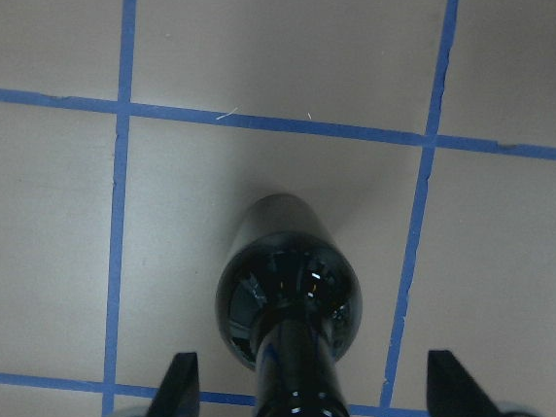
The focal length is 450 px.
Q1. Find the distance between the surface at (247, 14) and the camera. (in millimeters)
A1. 336 millimeters

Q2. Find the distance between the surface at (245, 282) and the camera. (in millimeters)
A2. 202 millimeters

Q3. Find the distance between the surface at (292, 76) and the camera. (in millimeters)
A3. 345 millimeters

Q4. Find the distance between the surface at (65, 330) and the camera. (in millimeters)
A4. 380 millimeters

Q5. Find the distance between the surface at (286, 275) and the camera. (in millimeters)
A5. 197 millimeters

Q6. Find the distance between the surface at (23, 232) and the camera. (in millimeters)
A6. 365 millimeters

